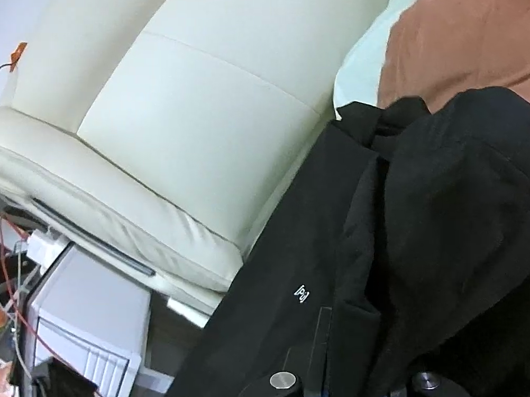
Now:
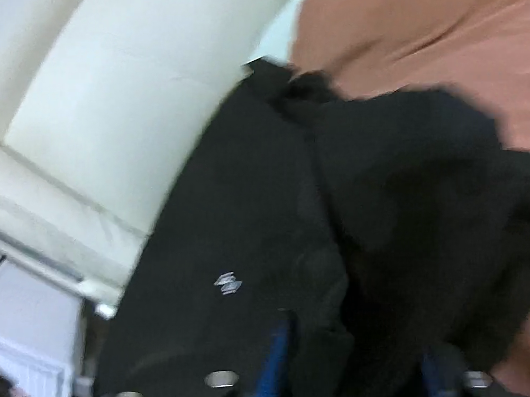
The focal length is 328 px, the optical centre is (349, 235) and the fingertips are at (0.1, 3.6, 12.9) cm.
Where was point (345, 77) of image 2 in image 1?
[437, 103]
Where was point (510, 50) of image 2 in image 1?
out of view
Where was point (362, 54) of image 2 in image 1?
[455, 85]
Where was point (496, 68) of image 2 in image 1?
out of view
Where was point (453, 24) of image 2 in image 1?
out of view
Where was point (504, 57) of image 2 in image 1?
out of view
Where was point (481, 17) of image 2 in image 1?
out of view
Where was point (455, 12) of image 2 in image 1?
out of view
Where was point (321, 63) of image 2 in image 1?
[414, 89]
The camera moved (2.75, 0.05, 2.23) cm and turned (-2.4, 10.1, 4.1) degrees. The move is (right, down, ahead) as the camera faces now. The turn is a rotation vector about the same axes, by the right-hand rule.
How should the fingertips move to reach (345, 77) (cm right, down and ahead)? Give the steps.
In image 1: (437, 103)
Lens distortion: too large to triangulate
Depth ≈ 24.7 cm
Right of the camera ≈ -0.3 cm
Down from the camera ≈ -13.0 cm
From the fingertips = (right, down, depth) − fingertips = (-0.3, -13.0, 24.7) − (0.1, 3.6, 12.9) = (-0.4, -16.6, 11.8) cm
If I closed now, would that point be between the fingertips? no
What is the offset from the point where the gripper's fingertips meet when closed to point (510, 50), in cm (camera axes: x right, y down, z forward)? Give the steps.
In image 1: out of view, so can't triangulate
Depth ≈ 14.0 cm
Right of the camera ≈ 8.6 cm
Down from the camera ≈ -9.9 cm
From the fingertips = (right, down, depth) − fingertips = (8.6, -9.9, 14.0) − (0.1, 3.6, 12.9) = (8.5, -13.5, 1.1) cm
If I closed now, would that point be between the fingertips? no
